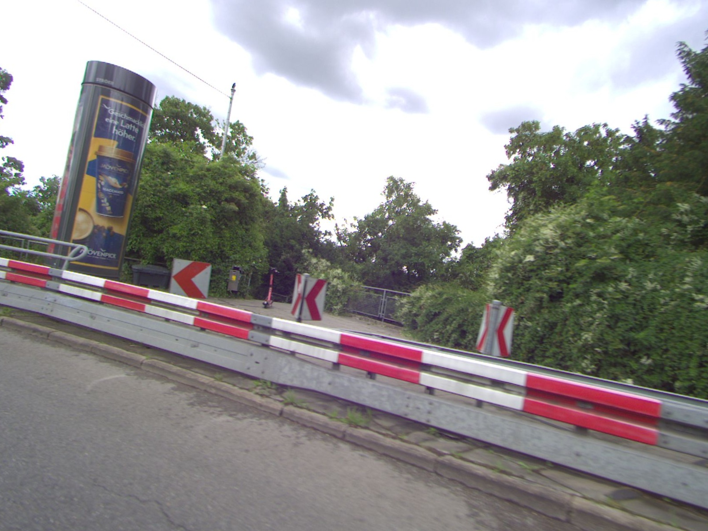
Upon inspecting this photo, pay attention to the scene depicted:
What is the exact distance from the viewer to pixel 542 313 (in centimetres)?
833

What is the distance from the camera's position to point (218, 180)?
638 inches

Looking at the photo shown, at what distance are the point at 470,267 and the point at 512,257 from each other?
26.3m

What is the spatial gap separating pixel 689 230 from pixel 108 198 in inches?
466

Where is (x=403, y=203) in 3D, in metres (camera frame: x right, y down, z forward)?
(2.92, -3.54, 25.98)

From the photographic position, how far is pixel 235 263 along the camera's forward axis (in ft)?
53.0

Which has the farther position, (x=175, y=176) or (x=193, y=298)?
(x=175, y=176)

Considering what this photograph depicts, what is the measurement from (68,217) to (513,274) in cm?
929

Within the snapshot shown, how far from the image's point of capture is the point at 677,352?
6897 mm

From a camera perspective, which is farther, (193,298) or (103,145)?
(103,145)

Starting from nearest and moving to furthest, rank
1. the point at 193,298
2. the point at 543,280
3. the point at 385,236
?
the point at 193,298 < the point at 543,280 < the point at 385,236

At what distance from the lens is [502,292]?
29.7 ft

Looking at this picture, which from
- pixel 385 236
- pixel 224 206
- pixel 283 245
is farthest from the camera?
pixel 385 236

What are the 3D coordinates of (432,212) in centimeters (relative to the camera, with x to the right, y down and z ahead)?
(491, -319, 2746)

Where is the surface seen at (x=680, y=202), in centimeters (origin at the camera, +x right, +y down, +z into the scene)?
(633, -118, 838)

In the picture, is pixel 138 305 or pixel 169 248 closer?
pixel 138 305

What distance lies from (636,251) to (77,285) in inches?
376

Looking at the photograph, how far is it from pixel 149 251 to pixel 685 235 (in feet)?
48.0

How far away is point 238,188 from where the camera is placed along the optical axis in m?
16.4

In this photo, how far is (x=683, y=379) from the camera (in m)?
7.10

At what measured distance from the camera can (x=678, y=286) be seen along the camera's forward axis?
282 inches

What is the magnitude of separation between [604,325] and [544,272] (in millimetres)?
1502

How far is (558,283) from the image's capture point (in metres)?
8.30
